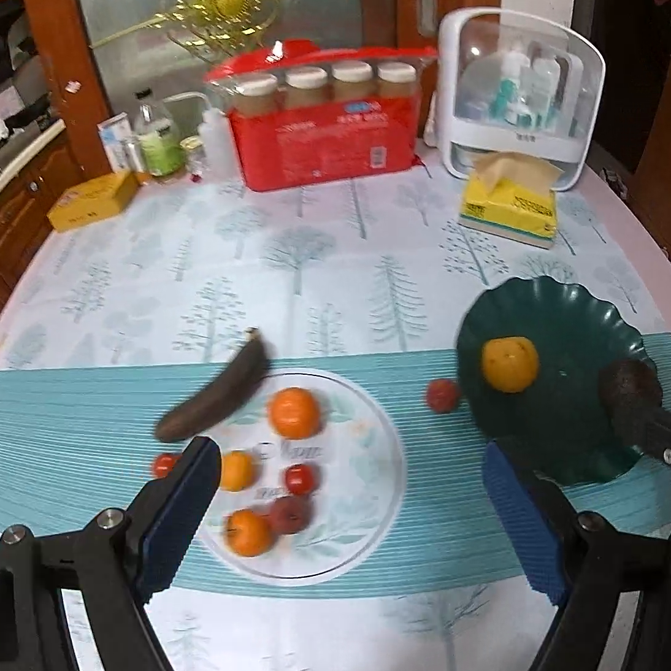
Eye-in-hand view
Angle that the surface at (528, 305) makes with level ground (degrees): 23
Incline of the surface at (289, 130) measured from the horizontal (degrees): 85
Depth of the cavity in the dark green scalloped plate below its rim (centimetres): 2
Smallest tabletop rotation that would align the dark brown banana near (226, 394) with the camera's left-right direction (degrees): 52
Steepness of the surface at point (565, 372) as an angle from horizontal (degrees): 1
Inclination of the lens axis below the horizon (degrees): 54
